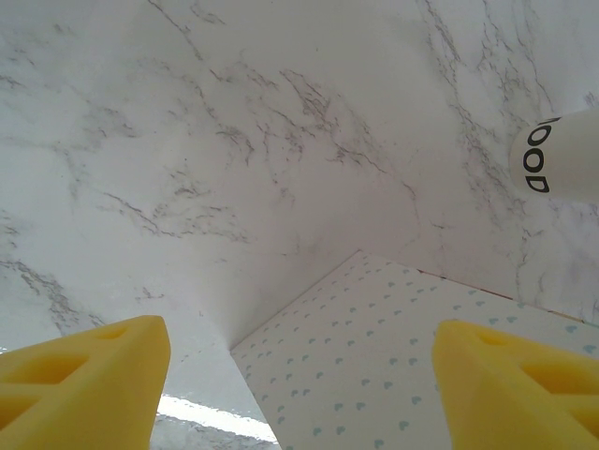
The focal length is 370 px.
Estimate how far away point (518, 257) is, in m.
0.328
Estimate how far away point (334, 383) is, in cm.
16.5
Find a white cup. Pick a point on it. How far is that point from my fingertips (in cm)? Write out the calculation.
Where the fingertips would meet: at (301, 338), depth ≈ 9.5 cm
White cup: at (562, 155), depth ≈ 26.8 cm
Forward = object depth − fingertip depth = 26.8 − 9.5 = 17.3 cm
Right of the fingertips ≈ 19.5 cm
Down from the fingertips ≈ -8.1 cm
Straight-line distance = √(forward² + right² + down²) = √(17.3² + 19.5² + (-8.1)²) = 27.3 cm
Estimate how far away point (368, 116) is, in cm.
25.1
